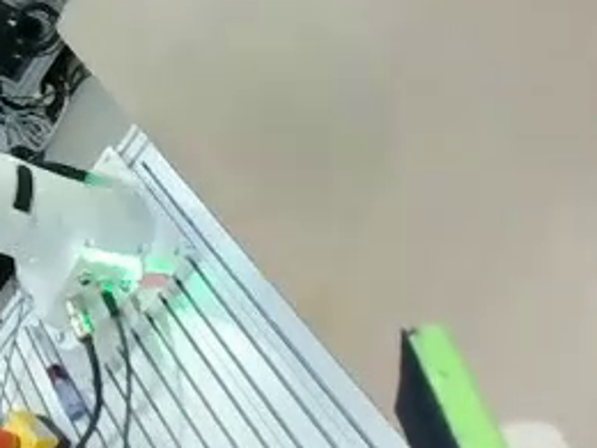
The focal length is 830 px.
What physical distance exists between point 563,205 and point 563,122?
6.1cm

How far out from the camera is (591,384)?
0.526 metres

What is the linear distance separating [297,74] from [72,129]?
74.38 inches

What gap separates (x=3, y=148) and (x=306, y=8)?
1942 mm

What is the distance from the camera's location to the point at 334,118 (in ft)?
2.329

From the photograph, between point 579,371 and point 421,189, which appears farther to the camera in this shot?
point 421,189

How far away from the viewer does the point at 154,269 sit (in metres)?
0.984

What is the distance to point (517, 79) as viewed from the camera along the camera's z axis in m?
0.613

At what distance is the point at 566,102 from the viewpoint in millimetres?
583

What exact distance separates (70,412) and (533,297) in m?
0.654

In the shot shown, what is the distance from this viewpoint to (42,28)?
2521 millimetres

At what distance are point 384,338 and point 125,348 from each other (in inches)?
18.28

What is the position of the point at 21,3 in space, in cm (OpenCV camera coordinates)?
(-85.5, -68.2, 240.4)

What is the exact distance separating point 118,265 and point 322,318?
38.7cm

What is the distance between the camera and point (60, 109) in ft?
8.441

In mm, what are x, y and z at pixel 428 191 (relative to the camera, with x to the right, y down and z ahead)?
(101, -23, 638)

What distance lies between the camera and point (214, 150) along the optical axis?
2.586ft

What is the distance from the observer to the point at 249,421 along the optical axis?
2.842 feet

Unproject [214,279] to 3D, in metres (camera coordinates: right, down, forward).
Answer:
(-0.095, 0.064, 0.947)

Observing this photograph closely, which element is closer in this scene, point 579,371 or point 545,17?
point 579,371
